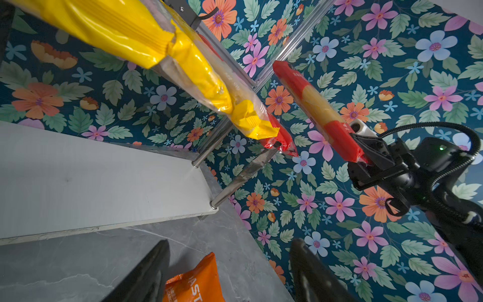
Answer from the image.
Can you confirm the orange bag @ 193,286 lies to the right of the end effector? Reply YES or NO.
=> NO
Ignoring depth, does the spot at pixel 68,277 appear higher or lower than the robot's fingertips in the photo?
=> lower
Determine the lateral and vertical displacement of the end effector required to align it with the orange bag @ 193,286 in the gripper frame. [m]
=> 0.078 metres to the left, 0.284 metres down
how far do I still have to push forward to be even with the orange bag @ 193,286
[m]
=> 0.122 metres
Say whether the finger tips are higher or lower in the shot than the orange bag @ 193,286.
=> higher
